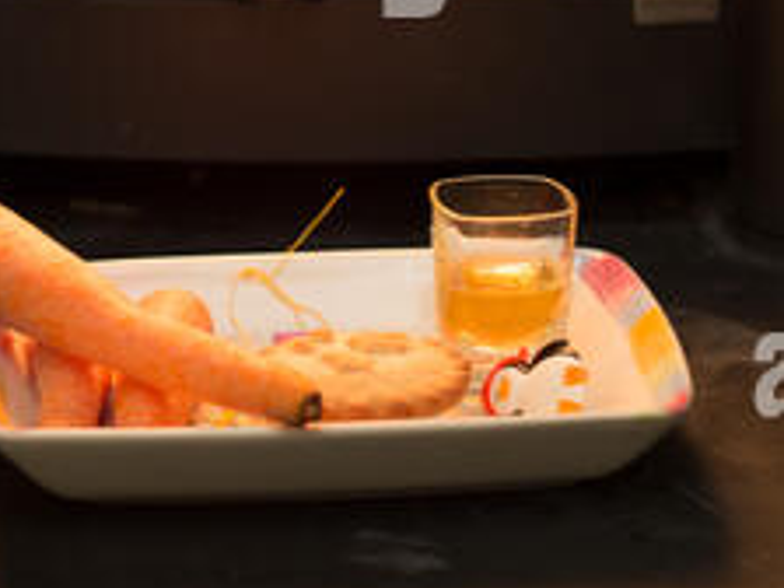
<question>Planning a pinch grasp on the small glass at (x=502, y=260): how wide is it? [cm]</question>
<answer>4.7 cm</answer>
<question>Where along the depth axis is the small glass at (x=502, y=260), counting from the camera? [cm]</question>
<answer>121.5 cm</answer>
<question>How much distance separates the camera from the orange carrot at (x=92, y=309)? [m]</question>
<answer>1.177 m</answer>
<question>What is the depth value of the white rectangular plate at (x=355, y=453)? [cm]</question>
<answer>113.1 cm</answer>
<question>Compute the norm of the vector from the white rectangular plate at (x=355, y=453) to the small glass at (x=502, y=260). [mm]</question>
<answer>113 mm</answer>
